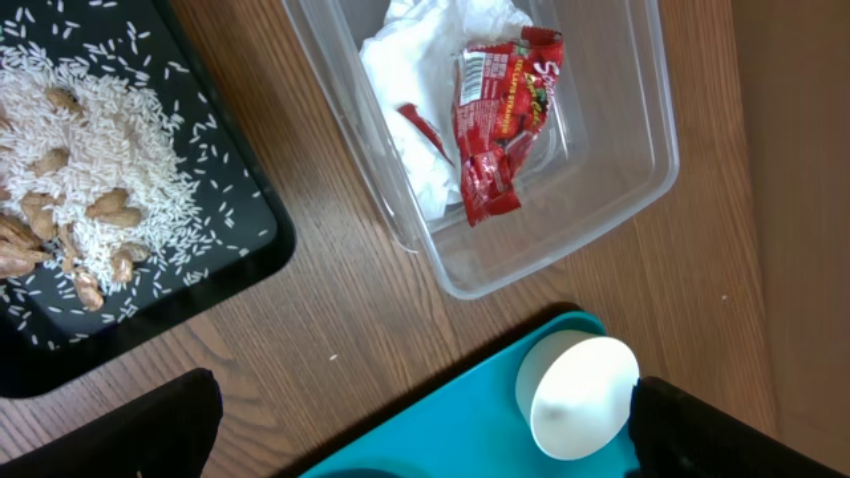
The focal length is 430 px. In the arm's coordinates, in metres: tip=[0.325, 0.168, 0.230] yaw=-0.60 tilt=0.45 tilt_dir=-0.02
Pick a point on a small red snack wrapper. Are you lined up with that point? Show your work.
Small red snack wrapper: at (509, 72)
Where the gripper would land: (303, 220)
Error right in the image ≈ 0.120 m
Error up in the image ≈ 0.099 m
Image right, in the arm's axes = (cos(yaw), sin(yaw)) = (cos(-0.60), sin(-0.60)) = (0.825, -0.565)
Image up, in the arm's axes = (-sin(yaw), cos(yaw)) = (0.565, 0.825)
Move = error right × image right + error up × image up = 0.120 × (0.825, -0.565) + 0.099 × (0.565, 0.825) = (0.155, 0.014) m
Target = tip + move = (0.325, 0.168) + (0.155, 0.014) = (0.480, 0.182) m
Length of the move = √(0.155² + 0.014²) = 0.156 m
Lined up (within 0.02 m)? 0.156 ≥ 0.02, so no
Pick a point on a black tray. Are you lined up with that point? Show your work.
Black tray: at (36, 367)
Where the gripper would land: (303, 220)
Error right in the image ≈ -0.167 m
Error up in the image ≈ -0.084 m
Image right, in the arm's axes = (cos(yaw), sin(yaw)) = (cos(-0.60), sin(-0.60)) = (0.825, -0.565)
Image up, in the arm's axes = (-sin(yaw), cos(yaw)) = (0.565, 0.825)
Move = error right × image right + error up × image up = -0.167 × (0.825, -0.565) + (-0.084) × (0.565, 0.825) = (-0.185, 0.025) m
Target = tip + move = (0.325, 0.168) + (-0.185, 0.025) = (0.140, 0.193) m
Length of the move = √((-0.185)² + 0.025²) = 0.187 m
Lined up (within 0.02 m)? 0.187 ≥ 0.02, so no
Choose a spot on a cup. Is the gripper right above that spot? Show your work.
Cup: at (579, 373)
Where the gripper would land: (303, 220)
Error right in the image ≈ 0.223 m
Error up in the image ≈ -0.140 m
Image right, in the arm's axes = (cos(yaw), sin(yaw)) = (cos(-0.60), sin(-0.60)) = (0.825, -0.565)
Image up, in the arm's axes = (-sin(yaw), cos(yaw)) = (0.565, 0.825)
Move = error right × image right + error up × image up = 0.223 × (0.825, -0.565) + (-0.140) × (0.565, 0.825) = (0.105, -0.241) m
Target = tip + move = (0.325, 0.168) + (0.105, -0.241) = (0.430, -0.073) m
Length of the move = √(0.105² + (-0.241)²) = 0.263 m
Lined up (within 0.02 m)? 0.263 ≥ 0.02, so no
